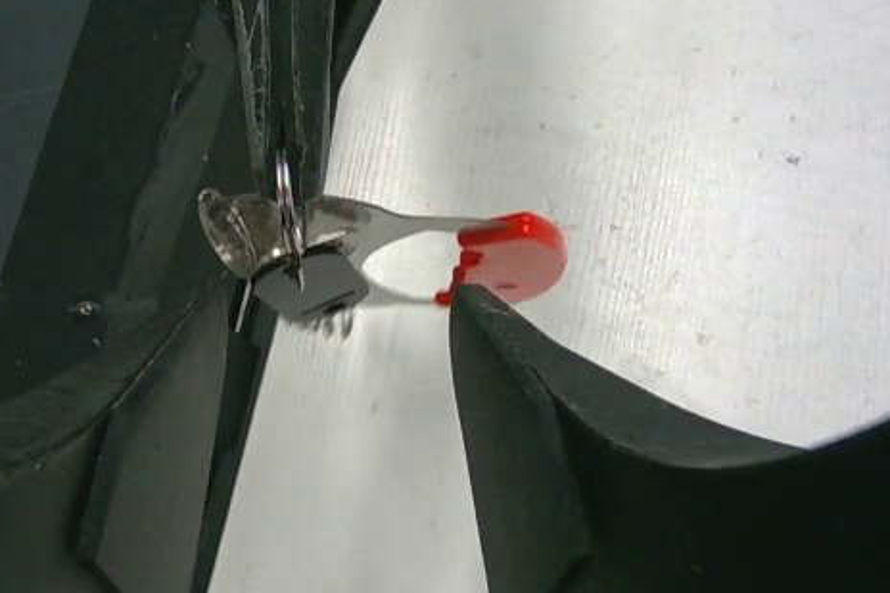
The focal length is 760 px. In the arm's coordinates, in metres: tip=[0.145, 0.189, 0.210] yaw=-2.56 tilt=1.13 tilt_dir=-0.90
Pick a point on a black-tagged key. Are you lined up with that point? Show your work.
Black-tagged key: at (334, 286)
Going straight down, the gripper lands at: (338, 304)
Offset right in the picture: about 0.000 m
Offset up in the picture: about 0.004 m
Picture right, in the arm's axes = (cos(yaw), sin(yaw)) = (cos(-2.56), sin(-2.56)) = (-0.836, -0.549)
Picture up, in the arm's axes = (-sin(yaw), cos(yaw)) = (0.549, -0.836)
Move = offset right * picture right + offset up * picture up = 0.000 * (-0.836, -0.549) + 0.004 * (0.549, -0.836) = (0.002, -0.003) m
New position = tip + move = (0.145, 0.189) + (0.002, -0.003) = (0.147, 0.186) m
Length of the move = sqrt(0.002^2 + (-0.003)^2) = 0.004 m
Lined up (within 0.02 m)? 0.004 < 0.02, so yes
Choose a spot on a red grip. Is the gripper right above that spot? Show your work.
Red grip: at (513, 256)
Going straight down, the gripper lands at: (338, 304)
Offset right in the picture: about 0.037 m
Offset up in the picture: about 0.014 m
Picture right, in the arm's axes = (cos(yaw), sin(yaw)) = (cos(-2.56), sin(-2.56)) = (-0.836, -0.549)
Picture up, in the arm's axes = (-sin(yaw), cos(yaw)) = (0.549, -0.836)
Move = offset right * picture right + offset up * picture up = 0.037 * (-0.836, -0.549) + 0.014 * (0.549, -0.836) = (-0.023, -0.032) m
New position = tip + move = (0.145, 0.189) + (-0.023, -0.032) = (0.122, 0.157) m
Length of the move = sqrt((-0.023)^2 + (-0.032)^2) = 0.039 m
Lined up (within 0.02 m)? 0.039 >= 0.02, so no
